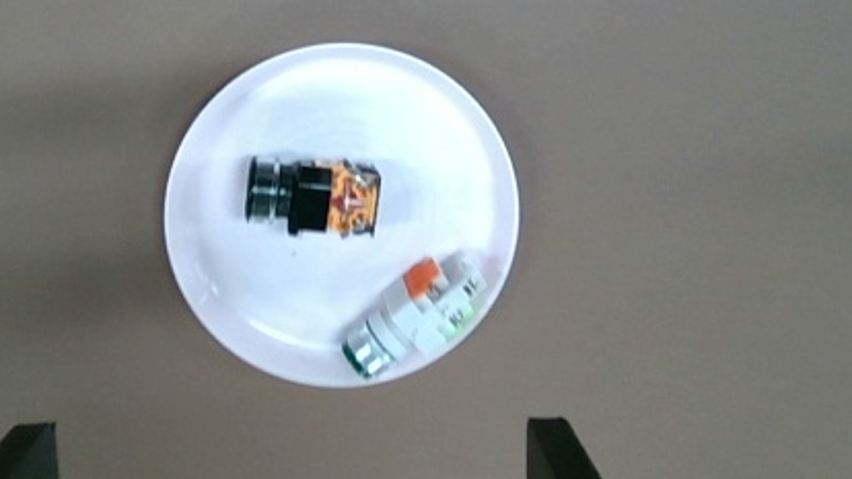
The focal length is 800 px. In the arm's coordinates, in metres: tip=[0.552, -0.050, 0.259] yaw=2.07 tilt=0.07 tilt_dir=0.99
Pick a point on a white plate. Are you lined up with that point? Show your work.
White plate: pixel (282, 297)
Where the gripper would land: (302, 182)
Gap right in the picture: about -0.012 m
Gap up in the picture: about -0.071 m
Picture right, in the arm's axes = (cos(yaw), sin(yaw)) = (cos(2.07), sin(2.07)) = (-0.479, 0.878)
Picture up, in the arm's axes = (-sin(yaw), cos(yaw)) = (-0.878, -0.479)
Move = gap right * picture right + gap up * picture up = -0.012 * (-0.479, 0.878) + (-0.071) * (-0.878, -0.479) = (0.068, 0.023) m
Target = tip + move = (0.552, -0.050) + (0.068, 0.023) = (0.620, -0.027) m
Length of the move = sqrt(0.068^2 + 0.023^2) = 0.072 m
Lined up (within 0.02 m)? 0.072 >= 0.02, so no
